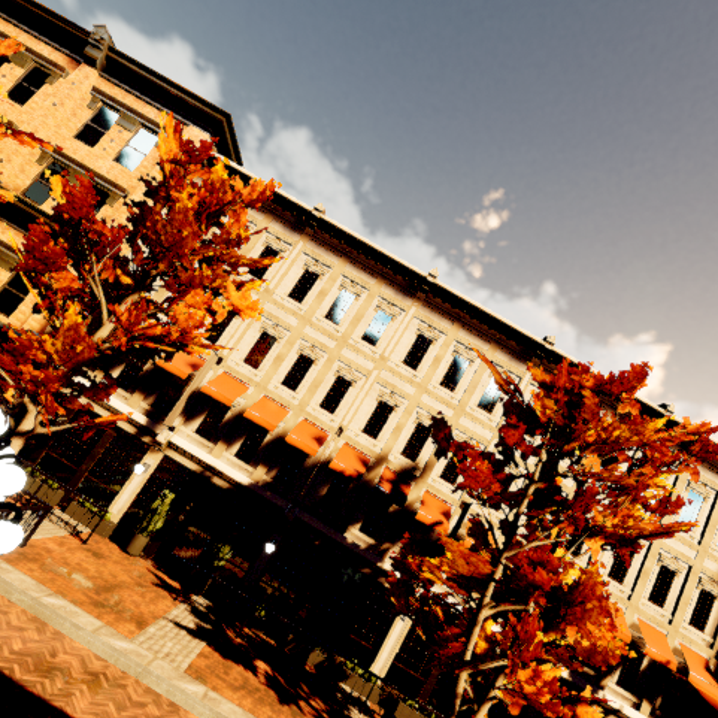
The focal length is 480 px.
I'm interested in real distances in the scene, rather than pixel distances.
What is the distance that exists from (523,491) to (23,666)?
1151 cm

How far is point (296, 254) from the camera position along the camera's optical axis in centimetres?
1864

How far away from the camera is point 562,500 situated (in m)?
10.2

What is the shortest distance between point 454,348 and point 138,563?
42.4ft

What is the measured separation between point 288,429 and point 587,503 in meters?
10.1

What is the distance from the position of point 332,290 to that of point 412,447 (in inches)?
263

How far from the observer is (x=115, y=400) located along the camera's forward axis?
1642 centimetres

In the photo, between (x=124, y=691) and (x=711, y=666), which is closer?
(x=124, y=691)

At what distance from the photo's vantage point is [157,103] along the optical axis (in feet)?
65.4

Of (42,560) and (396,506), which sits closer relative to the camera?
(42,560)

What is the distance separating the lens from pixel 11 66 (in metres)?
19.7

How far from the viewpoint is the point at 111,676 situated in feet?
27.0

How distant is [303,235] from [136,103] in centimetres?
852

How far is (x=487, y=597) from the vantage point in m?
10.1

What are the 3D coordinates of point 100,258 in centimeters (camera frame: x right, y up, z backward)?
(-579, 222, -1104)

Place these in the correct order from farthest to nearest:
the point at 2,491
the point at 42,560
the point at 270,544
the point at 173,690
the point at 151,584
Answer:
the point at 270,544 → the point at 151,584 → the point at 42,560 → the point at 173,690 → the point at 2,491

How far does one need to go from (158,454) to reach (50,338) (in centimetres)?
696

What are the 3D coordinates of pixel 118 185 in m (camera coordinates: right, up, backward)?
(-8.92, 6.39, -18.44)

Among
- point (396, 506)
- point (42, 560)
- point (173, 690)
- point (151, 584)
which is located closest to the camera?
point (173, 690)

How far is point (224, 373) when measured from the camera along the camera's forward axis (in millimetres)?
17093

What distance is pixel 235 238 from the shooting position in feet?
38.6

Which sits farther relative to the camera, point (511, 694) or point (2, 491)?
point (511, 694)

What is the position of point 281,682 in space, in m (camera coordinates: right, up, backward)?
(-1.97, -8.25, -11.65)
